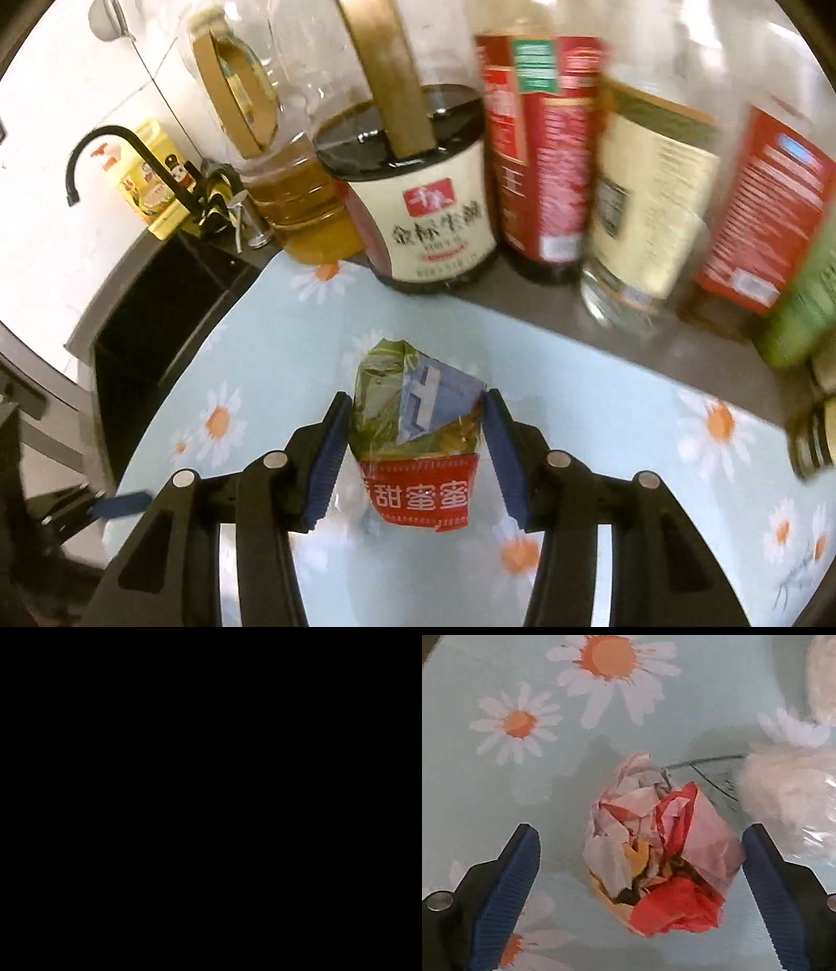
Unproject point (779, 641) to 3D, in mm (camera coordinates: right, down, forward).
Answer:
(84, -88, 176)

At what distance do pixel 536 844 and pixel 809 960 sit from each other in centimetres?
8.7

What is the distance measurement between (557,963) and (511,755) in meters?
0.086

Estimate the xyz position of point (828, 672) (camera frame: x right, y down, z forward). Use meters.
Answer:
(0.091, -0.057, 0.140)

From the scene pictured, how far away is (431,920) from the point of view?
0.073 metres

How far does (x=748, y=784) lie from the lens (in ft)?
0.431

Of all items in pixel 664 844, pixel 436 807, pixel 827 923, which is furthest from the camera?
pixel 436 807

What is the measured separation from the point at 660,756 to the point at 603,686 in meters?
0.040

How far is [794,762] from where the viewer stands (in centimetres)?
12.3

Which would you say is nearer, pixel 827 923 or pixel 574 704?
pixel 827 923

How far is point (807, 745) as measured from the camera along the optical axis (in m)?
0.166

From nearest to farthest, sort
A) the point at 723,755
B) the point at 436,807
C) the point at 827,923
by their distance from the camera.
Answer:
1. the point at 827,923
2. the point at 436,807
3. the point at 723,755

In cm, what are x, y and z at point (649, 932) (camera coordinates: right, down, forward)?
(0.6, 4.0, 10.7)

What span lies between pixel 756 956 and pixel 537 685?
0.504 ft

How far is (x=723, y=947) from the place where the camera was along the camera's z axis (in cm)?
14.3

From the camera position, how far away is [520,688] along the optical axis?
149 millimetres

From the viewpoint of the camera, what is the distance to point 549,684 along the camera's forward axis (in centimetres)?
15.2

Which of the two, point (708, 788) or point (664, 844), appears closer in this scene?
point (664, 844)

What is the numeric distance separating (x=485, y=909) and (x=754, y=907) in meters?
0.112

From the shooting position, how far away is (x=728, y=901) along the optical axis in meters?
0.147

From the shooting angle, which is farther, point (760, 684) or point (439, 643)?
point (760, 684)

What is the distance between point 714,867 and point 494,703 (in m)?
0.111

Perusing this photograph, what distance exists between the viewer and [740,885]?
0.149 metres
